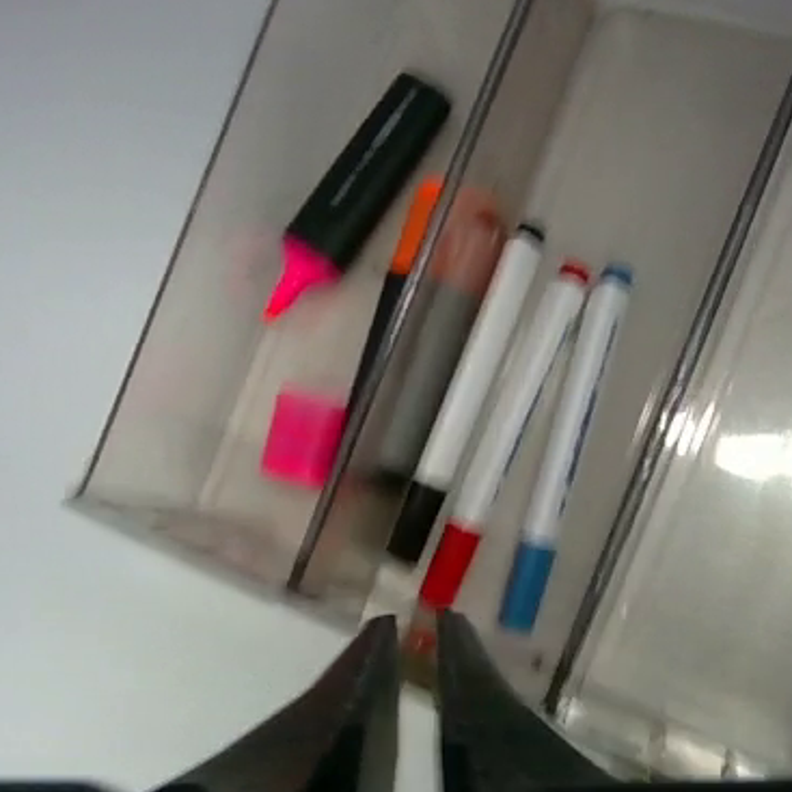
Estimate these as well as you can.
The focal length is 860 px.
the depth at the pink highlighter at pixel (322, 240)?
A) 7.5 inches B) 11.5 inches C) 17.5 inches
B)
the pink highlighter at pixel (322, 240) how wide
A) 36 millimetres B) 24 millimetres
B)
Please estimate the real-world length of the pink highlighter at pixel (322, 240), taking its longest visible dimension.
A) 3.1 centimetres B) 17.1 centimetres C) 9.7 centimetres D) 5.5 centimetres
C)
